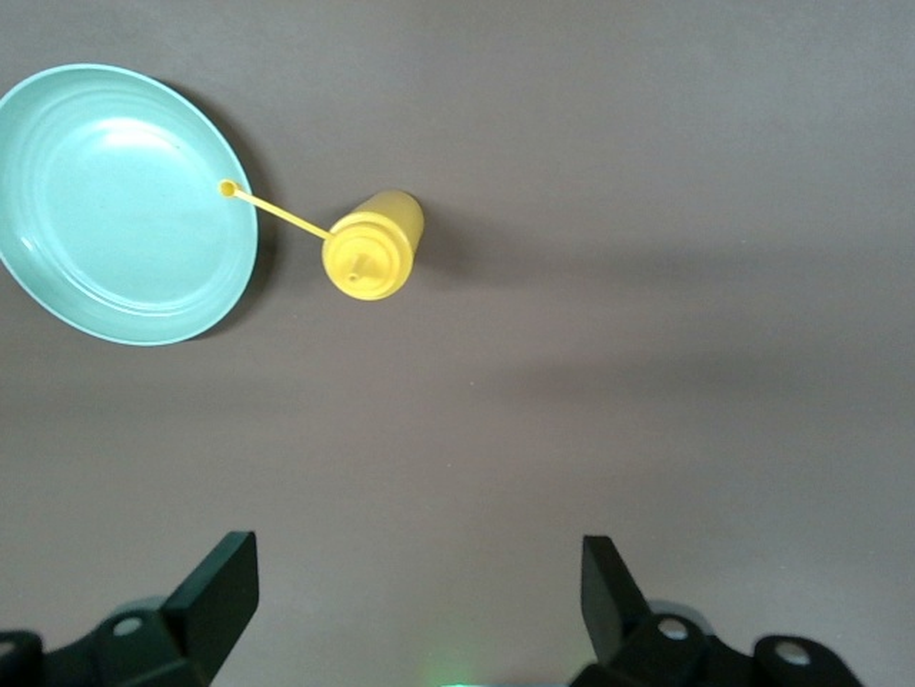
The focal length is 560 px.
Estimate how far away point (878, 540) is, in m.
0.530
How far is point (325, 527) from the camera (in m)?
0.525
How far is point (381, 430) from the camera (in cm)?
48.8
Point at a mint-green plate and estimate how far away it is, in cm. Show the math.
Location: (122, 236)
Edges: (128, 72), (128, 342)
Size in pixels = 342 - 72 = 270 px
True size: about 19.5 cm
Distance = focal length * true size / size in pixels = 560 * 19.5 / 270 = 40.4 cm
